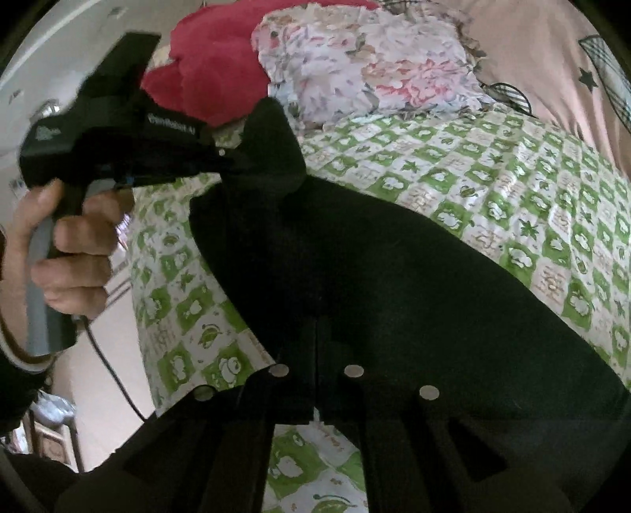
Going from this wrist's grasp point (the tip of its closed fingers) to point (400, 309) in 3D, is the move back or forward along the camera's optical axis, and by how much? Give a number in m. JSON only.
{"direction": "forward", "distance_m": 0.020}

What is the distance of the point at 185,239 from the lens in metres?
0.284

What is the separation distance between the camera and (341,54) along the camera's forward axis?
311 millimetres

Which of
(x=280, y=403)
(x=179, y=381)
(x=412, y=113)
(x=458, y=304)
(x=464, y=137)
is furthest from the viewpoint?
(x=412, y=113)

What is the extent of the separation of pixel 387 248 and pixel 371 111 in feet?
1.027

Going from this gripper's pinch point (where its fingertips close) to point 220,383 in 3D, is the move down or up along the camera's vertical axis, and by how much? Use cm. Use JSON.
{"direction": "down", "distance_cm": 5.7}

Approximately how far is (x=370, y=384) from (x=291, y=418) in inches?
1.12

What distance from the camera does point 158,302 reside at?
23.0 centimetres

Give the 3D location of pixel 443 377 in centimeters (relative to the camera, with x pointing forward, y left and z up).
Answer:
(11.7, -7.8, -7.0)

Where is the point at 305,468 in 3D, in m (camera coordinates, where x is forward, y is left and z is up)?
(0.110, 0.005, -0.130)

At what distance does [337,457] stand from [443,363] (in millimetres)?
87

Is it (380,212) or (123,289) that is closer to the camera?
(380,212)

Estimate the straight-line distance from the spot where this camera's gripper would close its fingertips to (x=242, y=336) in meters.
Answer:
0.080

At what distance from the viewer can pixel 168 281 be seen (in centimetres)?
24.5

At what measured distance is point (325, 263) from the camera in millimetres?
182

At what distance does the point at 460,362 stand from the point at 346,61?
1.488 ft

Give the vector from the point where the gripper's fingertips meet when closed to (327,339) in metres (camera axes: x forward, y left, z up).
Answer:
(-0.029, -0.005, 0.002)

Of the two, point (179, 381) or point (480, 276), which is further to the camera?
point (179, 381)

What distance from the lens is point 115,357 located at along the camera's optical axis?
111.9 cm

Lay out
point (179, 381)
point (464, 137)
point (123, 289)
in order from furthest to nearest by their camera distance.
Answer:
point (123, 289), point (464, 137), point (179, 381)

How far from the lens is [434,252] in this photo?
0.162 metres

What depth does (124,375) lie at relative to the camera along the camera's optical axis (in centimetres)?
102.6

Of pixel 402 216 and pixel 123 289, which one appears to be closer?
pixel 402 216

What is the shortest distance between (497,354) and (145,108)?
0.247m

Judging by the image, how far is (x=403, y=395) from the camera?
66 mm

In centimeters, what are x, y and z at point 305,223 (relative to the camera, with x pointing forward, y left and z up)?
(20.7, 0.6, 3.1)

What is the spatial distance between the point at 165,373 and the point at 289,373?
17.4 cm
